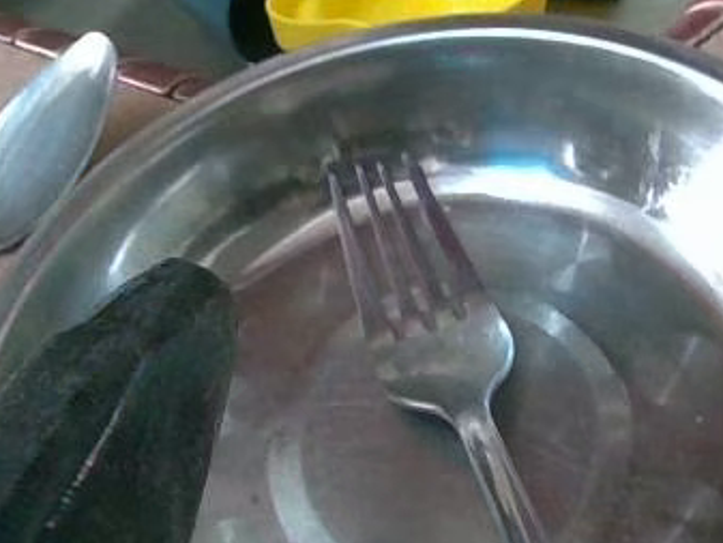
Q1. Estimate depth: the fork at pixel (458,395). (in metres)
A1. 0.15 metres

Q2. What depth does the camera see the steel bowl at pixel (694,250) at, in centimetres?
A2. 15 centimetres

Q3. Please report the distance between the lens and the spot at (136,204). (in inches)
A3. 6 inches

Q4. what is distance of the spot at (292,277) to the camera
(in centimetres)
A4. 17 centimetres

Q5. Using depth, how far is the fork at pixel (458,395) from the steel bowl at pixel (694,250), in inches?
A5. 2 inches

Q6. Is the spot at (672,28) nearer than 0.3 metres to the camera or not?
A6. yes

